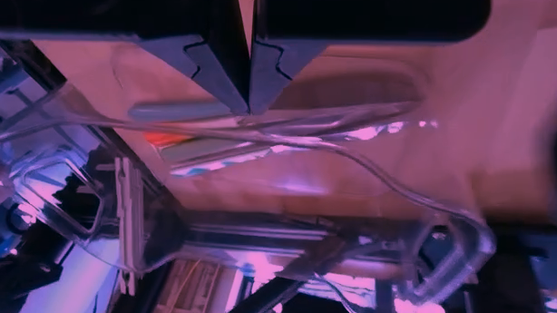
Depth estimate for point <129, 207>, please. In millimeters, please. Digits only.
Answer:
332
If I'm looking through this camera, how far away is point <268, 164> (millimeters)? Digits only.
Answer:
280
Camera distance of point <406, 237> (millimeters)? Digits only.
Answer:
300
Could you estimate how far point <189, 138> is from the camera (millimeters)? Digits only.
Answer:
275
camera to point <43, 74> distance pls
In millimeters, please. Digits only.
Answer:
252
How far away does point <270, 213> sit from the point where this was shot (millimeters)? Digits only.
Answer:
354
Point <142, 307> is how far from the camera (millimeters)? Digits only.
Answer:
328
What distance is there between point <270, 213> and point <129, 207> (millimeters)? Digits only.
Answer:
161
